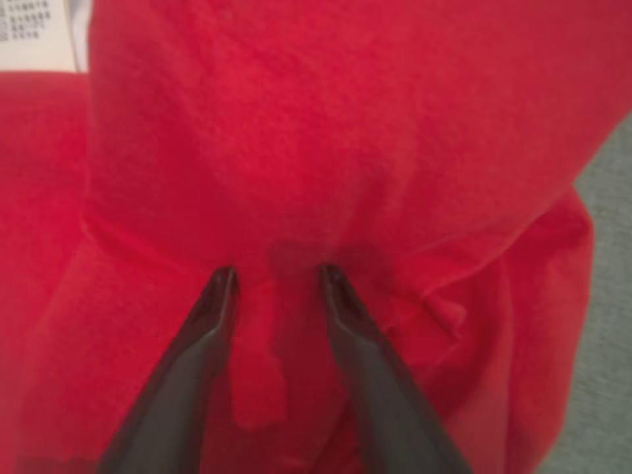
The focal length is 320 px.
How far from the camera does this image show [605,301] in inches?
4.67

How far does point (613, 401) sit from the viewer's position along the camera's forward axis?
113 mm

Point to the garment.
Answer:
(324, 131)

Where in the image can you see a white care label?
[14, 33]

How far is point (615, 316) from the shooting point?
11.8 centimetres

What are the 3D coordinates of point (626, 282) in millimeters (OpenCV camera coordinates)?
(111, 16, 120)

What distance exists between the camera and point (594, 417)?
0.11 metres

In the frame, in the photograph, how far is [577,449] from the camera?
110mm

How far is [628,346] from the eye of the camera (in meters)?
0.12

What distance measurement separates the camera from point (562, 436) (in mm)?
107

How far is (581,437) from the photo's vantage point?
4.35 inches
